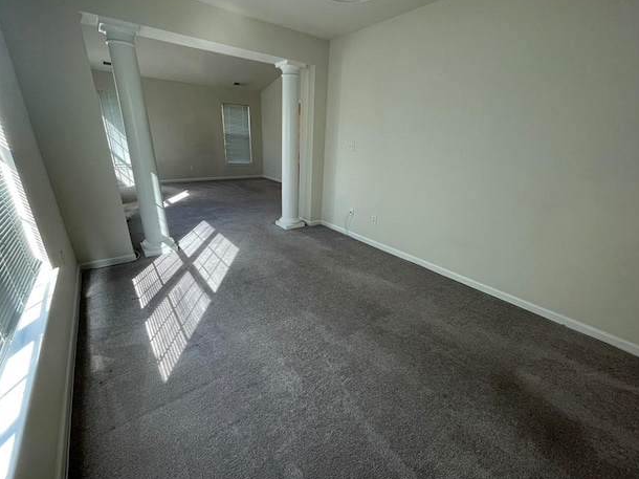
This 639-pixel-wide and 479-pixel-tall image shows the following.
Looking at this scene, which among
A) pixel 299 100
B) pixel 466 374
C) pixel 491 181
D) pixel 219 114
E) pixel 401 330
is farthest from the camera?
pixel 219 114

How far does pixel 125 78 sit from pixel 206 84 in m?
5.50

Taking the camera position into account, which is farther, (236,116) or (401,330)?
(236,116)

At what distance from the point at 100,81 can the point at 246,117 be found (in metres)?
3.41

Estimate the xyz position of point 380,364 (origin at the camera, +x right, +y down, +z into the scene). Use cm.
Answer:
(38, 77, 170)

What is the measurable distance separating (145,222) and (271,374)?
7.46 feet

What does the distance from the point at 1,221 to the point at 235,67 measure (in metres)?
6.08

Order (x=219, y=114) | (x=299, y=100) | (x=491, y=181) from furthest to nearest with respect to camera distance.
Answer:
1. (x=219, y=114)
2. (x=299, y=100)
3. (x=491, y=181)

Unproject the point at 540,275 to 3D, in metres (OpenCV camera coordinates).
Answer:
(1.75, 0.28, 2.21)

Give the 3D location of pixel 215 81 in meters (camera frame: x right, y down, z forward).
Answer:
(-2.63, -3.98, 6.93)

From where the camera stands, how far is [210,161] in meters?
7.78

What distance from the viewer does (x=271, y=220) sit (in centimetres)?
443

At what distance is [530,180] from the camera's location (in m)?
2.14

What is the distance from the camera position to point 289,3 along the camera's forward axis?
2536 millimetres

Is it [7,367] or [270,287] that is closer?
[7,367]

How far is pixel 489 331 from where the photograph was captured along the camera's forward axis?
2.03 meters

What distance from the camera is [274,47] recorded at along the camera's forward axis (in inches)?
121

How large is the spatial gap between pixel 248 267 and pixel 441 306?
185 cm

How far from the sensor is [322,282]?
2.62 meters

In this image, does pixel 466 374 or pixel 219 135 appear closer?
pixel 466 374

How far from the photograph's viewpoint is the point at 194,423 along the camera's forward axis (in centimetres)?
130

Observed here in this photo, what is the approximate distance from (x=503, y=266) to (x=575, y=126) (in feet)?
3.74

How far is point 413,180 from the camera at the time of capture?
116 inches
